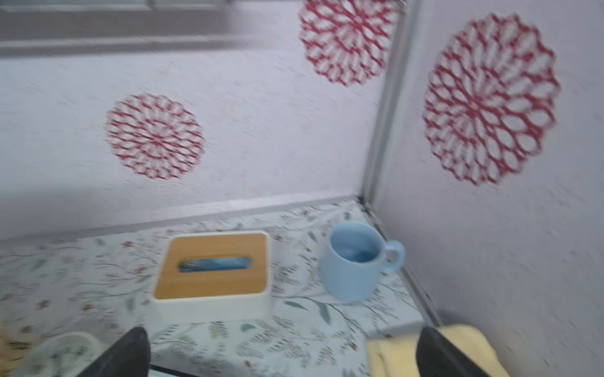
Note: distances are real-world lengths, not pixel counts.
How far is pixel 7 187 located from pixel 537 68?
0.846 metres

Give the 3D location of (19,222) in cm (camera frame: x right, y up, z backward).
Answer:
(-58.4, -6.6, -52.6)

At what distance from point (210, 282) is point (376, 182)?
1.442ft

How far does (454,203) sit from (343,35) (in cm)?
33.0

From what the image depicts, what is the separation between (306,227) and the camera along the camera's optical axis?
0.592 meters

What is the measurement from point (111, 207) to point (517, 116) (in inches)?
28.12

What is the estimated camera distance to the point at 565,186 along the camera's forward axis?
30.3 centimetres

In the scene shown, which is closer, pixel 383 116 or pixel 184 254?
pixel 184 254

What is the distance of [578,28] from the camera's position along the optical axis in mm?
278

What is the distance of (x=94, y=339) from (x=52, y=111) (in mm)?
357

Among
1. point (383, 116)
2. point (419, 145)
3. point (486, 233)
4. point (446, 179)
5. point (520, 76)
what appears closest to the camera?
point (520, 76)

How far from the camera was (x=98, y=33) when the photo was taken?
399mm

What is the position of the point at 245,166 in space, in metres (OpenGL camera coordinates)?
(-0.127, 0.045, -0.597)

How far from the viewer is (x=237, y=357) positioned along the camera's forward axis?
38.7 cm

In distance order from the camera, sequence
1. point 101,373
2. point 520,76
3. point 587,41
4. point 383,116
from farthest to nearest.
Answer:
point 383,116 > point 520,76 > point 587,41 > point 101,373

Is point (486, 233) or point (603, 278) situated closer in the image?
point (603, 278)

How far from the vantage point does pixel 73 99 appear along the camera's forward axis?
1.436 ft

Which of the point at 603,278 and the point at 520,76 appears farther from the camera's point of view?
the point at 520,76

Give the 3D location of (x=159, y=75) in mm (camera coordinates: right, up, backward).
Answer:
(-245, 181, -455)

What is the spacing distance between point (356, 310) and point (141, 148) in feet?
1.582

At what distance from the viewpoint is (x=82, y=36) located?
1.300 ft

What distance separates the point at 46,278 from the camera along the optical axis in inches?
18.05

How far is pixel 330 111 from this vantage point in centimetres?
57.9
